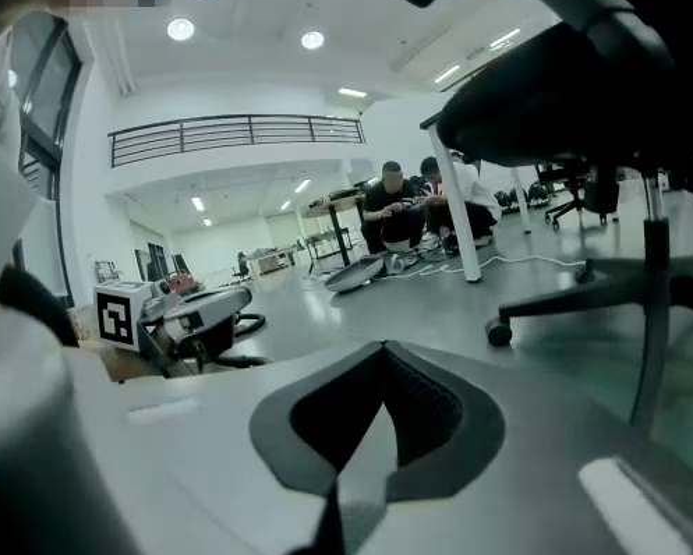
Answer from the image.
Does the spot at pixel x=465, y=354 lie beyond 3 ft of the camera? Answer: nope
Does the spot at pixel x=278, y=78 lie beyond 6 ft of the camera? Answer: yep
Does the spot at pixel x=251, y=85 lie beyond 9 ft of the camera? Answer: yep
Does the spot at pixel x=371, y=115 lie beyond 30 ft of the camera? Answer: nope
